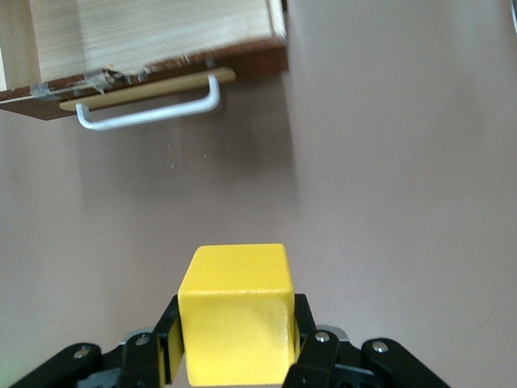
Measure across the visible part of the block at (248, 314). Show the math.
Physical size ≈ 4.9 cm
Edges: (180, 320), (294, 310)
Size in pixels = √((294 − 180)² + (320 − 310)²) = 114 px
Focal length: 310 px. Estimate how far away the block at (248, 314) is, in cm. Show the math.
Distance = focal length × physical size / size in pixels = 310 × 4.9 / 114 = 13.3 cm
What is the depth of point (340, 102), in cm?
45.4
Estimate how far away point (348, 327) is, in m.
0.444
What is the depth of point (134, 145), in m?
0.502
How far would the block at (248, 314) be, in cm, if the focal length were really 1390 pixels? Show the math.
Distance = focal length × physical size / size in pixels = 1390 × 4.9 / 114 = 59.7 cm
